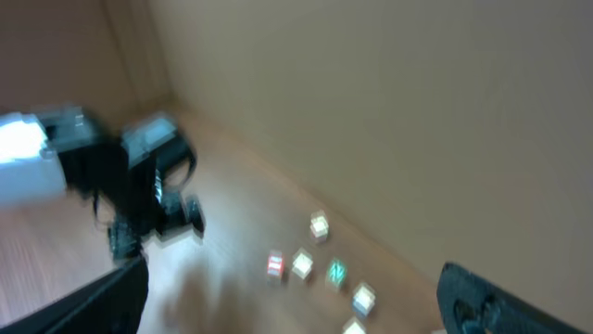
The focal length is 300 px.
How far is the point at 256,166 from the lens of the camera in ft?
2.51

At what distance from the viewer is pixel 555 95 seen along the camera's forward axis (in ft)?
1.02

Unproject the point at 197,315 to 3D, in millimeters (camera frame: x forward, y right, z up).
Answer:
(526, -169, -263)

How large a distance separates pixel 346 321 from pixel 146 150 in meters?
0.44

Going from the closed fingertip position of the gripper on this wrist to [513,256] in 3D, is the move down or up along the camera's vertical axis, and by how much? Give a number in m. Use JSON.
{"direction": "down", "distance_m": 0.099}

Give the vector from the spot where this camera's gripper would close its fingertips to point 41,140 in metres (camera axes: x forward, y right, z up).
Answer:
(0.171, -0.225, 0.058)

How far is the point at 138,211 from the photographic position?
38.7 cm

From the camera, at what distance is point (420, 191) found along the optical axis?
0.50 m

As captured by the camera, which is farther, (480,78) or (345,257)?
(345,257)

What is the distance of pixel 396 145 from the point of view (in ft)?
1.58

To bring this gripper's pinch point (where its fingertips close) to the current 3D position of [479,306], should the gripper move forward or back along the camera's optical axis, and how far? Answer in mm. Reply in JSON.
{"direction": "back", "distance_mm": 20}

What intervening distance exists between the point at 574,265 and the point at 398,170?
25.5 centimetres

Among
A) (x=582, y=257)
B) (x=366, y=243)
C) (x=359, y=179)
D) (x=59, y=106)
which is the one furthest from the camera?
(x=59, y=106)

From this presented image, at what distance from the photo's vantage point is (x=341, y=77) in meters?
0.48

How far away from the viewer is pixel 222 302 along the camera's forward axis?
1.781 feet

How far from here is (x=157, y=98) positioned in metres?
0.95

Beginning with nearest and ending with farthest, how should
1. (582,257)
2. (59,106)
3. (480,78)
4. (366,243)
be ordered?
(480,78), (582,257), (366,243), (59,106)

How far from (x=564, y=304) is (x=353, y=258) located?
1.071 ft

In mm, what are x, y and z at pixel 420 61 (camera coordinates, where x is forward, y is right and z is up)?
(387, 164, 135)

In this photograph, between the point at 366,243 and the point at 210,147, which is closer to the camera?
the point at 366,243

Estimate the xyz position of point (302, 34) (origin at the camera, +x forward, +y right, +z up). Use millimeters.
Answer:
(492, 15, 216)

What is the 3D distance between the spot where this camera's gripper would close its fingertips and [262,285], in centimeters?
51.5

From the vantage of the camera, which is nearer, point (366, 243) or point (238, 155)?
point (366, 243)

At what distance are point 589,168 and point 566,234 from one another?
10.1 cm

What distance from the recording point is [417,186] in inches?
19.53

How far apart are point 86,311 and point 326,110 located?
0.51 meters

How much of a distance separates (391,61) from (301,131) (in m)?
0.25
